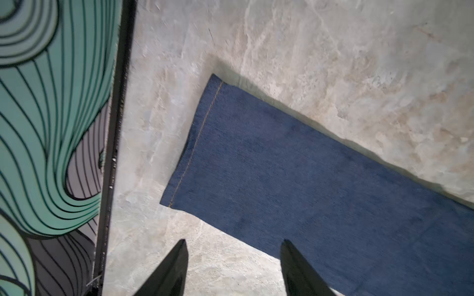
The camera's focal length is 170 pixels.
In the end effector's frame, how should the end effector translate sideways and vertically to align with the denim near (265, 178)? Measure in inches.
right by 1.6 in / down by 1.5 in

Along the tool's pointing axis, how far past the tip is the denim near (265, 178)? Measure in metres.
approximately 0.114 m

